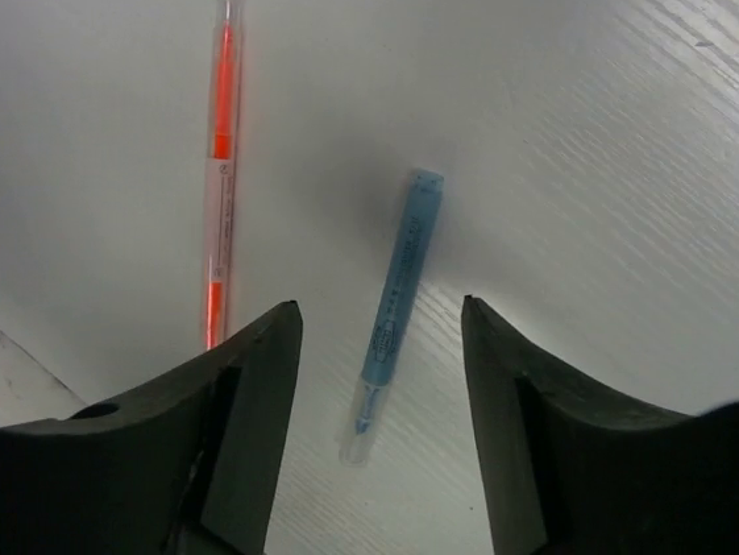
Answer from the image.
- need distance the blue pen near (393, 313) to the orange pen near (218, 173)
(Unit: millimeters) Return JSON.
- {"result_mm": 83}
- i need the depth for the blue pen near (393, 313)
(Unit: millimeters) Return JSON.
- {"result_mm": 190}
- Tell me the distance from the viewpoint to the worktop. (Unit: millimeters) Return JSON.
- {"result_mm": 159}
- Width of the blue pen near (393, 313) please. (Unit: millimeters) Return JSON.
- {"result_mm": 12}
